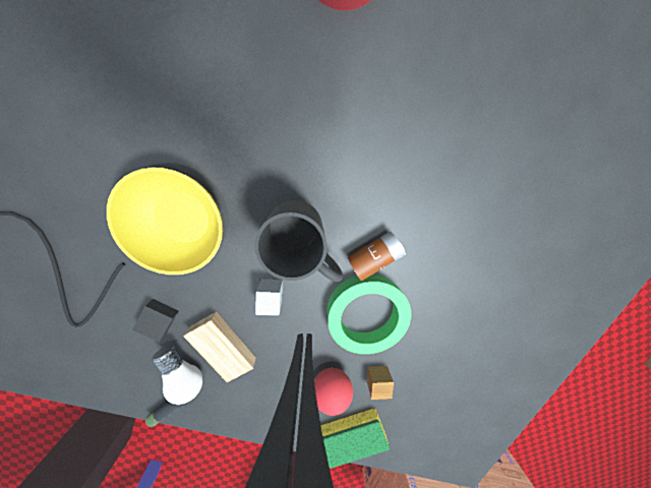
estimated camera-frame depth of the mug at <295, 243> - 31 cm
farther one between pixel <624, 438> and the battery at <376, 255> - pixel <624, 438>
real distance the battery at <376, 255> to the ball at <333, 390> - 19 cm
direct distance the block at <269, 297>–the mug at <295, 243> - 7 cm
